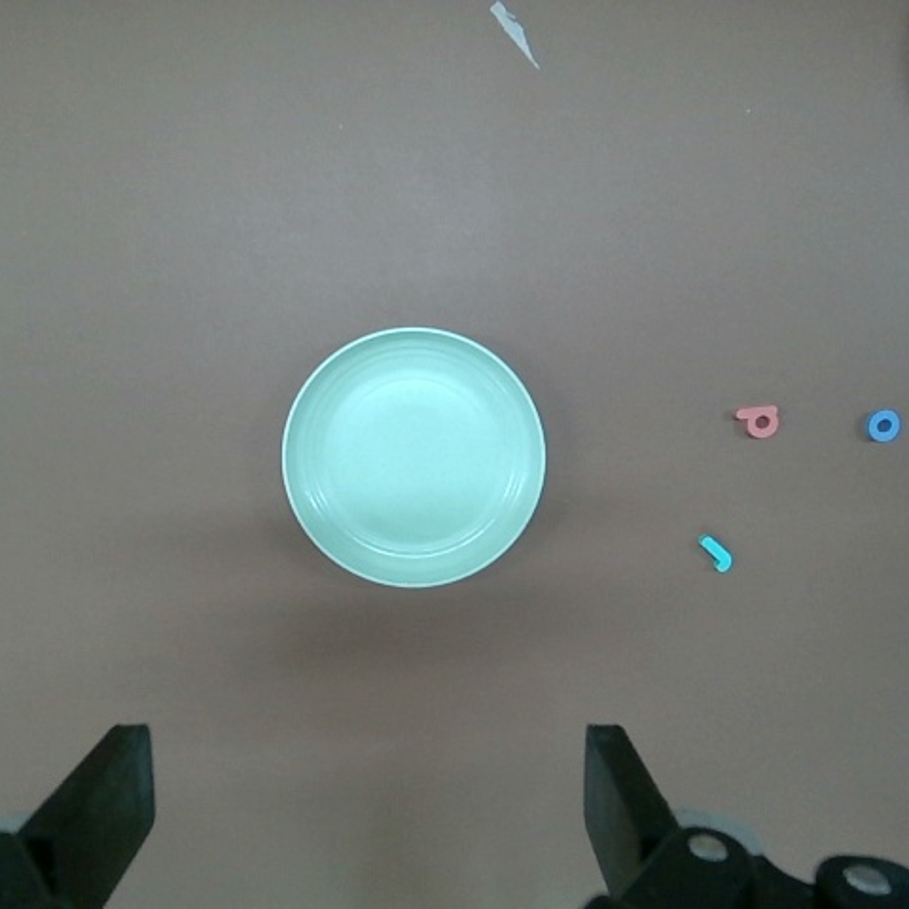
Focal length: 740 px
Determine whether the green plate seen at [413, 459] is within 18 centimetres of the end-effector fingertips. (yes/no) no
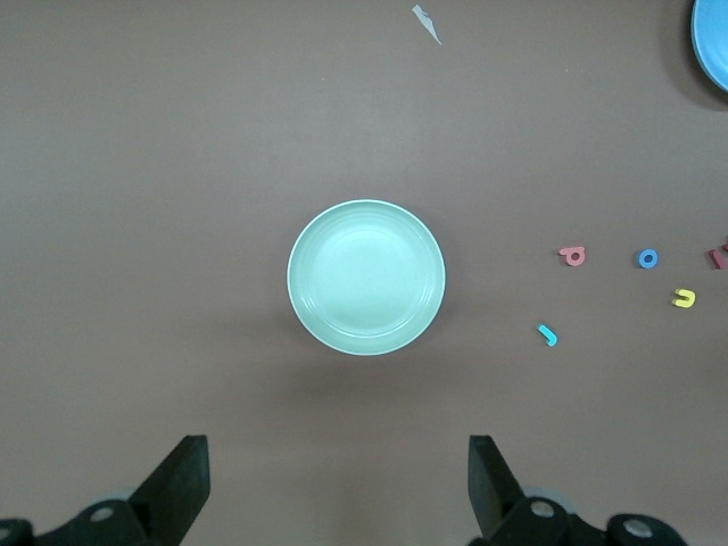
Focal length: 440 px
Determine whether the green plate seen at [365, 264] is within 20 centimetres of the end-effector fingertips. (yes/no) no
